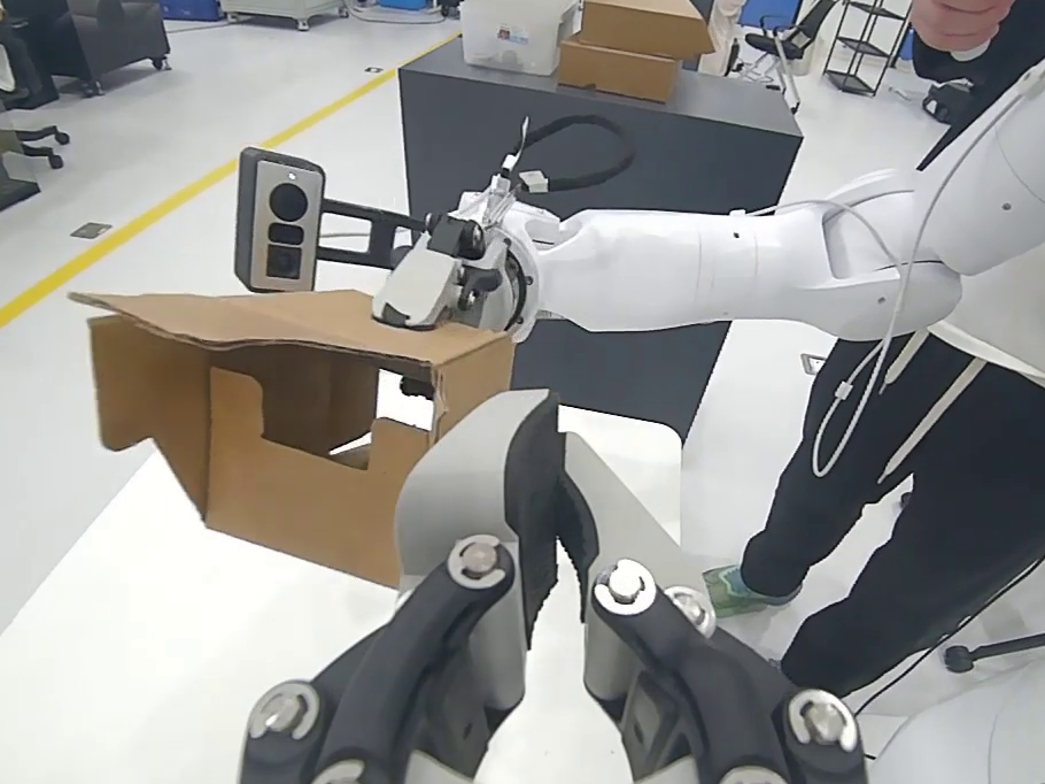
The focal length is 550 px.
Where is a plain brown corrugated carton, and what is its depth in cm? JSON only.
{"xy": [255, 397], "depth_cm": 17.0}
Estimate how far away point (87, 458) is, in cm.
138.1
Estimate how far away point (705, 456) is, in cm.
166.4
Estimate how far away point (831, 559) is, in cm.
145.5
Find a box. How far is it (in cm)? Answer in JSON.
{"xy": [618, 71], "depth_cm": 97.1}
